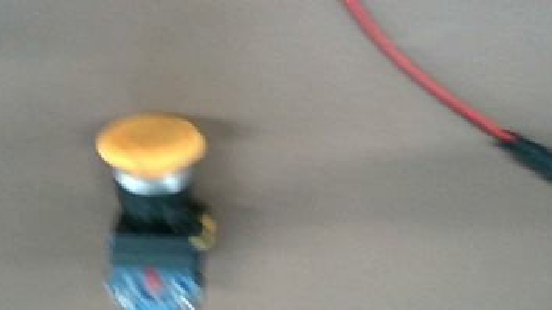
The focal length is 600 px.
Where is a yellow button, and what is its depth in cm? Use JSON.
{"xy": [151, 146], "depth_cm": 21.9}
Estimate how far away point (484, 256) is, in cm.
24.7
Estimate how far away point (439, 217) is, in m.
0.24
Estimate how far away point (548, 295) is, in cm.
25.0
